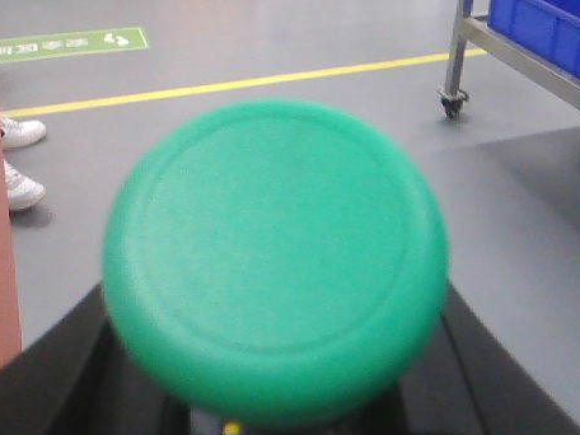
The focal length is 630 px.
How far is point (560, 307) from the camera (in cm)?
152.5
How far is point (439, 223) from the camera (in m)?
0.079
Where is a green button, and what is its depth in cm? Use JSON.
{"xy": [272, 258], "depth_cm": 7.5}
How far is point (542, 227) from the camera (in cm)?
178.9
